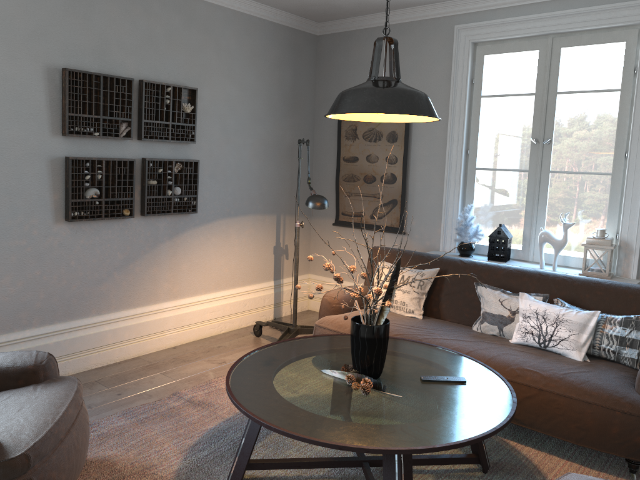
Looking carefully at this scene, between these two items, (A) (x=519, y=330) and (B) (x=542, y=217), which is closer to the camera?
(A) (x=519, y=330)

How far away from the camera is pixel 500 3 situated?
4095 millimetres

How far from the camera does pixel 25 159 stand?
3358 millimetres

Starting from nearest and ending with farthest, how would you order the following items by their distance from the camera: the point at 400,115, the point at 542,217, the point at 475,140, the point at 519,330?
1. the point at 400,115
2. the point at 519,330
3. the point at 542,217
4. the point at 475,140

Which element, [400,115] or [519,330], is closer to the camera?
[400,115]

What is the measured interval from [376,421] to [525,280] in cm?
185

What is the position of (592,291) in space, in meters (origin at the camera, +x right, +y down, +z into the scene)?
(1.63, 0.33, 3.30)

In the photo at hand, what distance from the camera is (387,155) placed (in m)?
4.81

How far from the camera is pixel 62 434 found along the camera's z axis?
7.04 ft

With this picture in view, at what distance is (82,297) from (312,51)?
3.03 metres

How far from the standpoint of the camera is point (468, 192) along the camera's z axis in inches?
175

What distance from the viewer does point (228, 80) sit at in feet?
14.7

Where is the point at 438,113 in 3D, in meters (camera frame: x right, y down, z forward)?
(0.96, -1.00, 4.51)

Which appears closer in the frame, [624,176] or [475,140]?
[624,176]

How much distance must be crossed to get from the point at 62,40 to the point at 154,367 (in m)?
2.22

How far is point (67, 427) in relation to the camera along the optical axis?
219cm

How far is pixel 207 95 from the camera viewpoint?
4.35 meters

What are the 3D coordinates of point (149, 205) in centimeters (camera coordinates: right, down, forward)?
(-123, -22, 398)

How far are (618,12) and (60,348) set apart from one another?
13.9 feet

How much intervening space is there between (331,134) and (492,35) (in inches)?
66.6

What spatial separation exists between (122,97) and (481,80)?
267 centimetres

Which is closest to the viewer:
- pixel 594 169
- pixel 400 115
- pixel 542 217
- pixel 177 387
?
pixel 400 115

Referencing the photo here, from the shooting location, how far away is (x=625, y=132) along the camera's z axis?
12.1 feet
